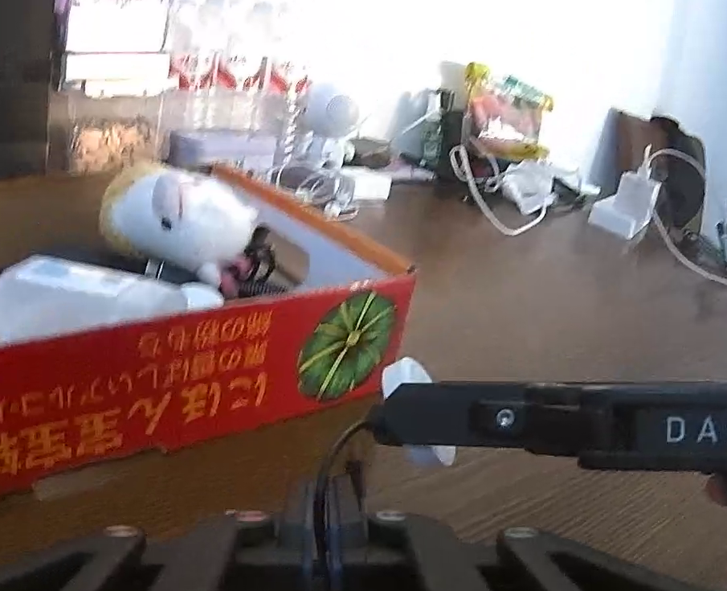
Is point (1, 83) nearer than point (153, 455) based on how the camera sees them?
No

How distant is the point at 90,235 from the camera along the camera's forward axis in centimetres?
40.4

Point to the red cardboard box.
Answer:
(68,399)

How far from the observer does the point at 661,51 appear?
1193 millimetres

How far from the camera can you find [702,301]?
2.042 ft

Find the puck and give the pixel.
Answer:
[409, 372]

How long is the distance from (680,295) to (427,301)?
0.358 meters

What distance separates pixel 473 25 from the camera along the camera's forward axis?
2.913ft

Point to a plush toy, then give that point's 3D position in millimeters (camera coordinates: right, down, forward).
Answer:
(181, 223), at (-91, -38, 294)

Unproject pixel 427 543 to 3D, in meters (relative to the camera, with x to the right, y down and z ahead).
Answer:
(0.011, 0.039, 0.090)

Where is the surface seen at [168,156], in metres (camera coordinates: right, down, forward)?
(-0.207, -0.152, 0.612)

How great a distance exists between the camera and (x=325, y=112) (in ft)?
2.430

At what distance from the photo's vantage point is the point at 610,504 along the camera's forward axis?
0.896 feet

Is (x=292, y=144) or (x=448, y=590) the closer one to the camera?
(x=448, y=590)

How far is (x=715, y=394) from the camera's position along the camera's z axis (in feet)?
0.401

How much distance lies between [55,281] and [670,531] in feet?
1.033

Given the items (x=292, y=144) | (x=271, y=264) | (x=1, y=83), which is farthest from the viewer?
(x=292, y=144)

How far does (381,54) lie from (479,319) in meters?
0.525

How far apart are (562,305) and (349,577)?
458 millimetres

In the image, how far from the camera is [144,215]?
304 millimetres
